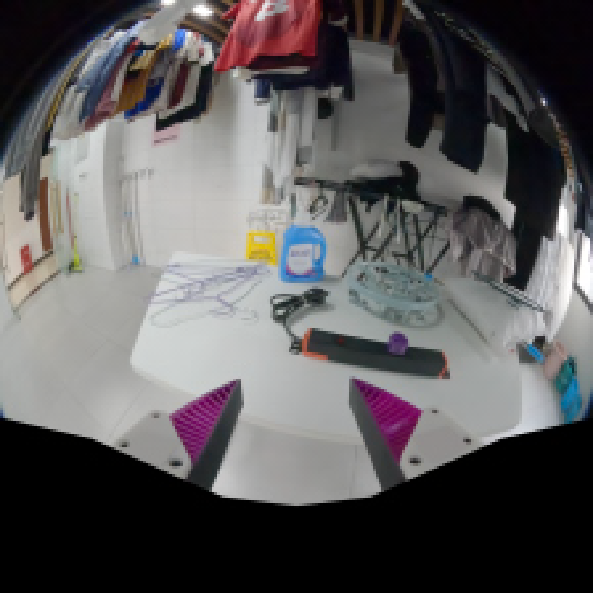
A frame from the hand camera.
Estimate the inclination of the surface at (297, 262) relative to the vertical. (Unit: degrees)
about 0°
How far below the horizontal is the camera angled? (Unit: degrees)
about 29°
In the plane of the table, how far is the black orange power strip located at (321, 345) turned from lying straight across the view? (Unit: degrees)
about 13°
